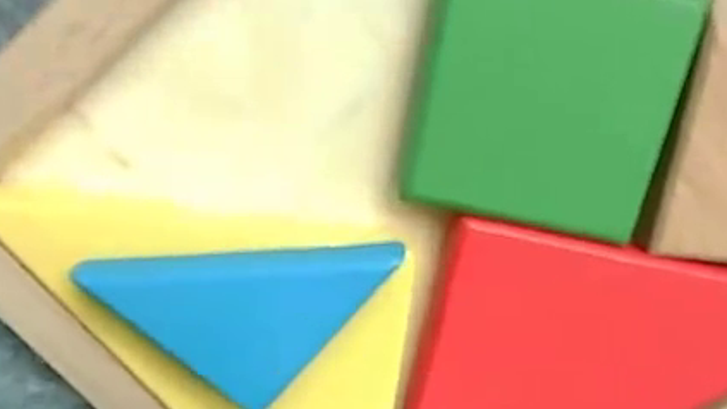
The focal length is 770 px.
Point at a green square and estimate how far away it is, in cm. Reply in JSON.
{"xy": [550, 88], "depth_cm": 10.5}
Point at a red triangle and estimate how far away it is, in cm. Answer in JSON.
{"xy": [593, 354], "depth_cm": 12.1}
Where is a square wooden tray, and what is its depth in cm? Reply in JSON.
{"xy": [45, 62], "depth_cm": 10.8}
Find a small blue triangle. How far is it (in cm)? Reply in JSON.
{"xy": [241, 311], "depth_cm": 11.4}
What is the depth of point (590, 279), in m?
0.116
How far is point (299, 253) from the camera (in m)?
0.116
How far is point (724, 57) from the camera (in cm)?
10.5
